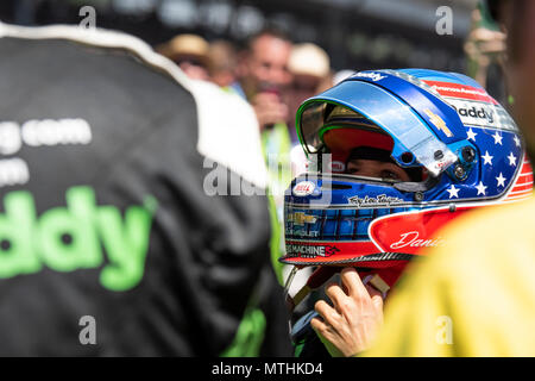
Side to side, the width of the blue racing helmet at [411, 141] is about 0.241 metres.
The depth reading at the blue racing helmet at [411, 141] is 1.141 metres.
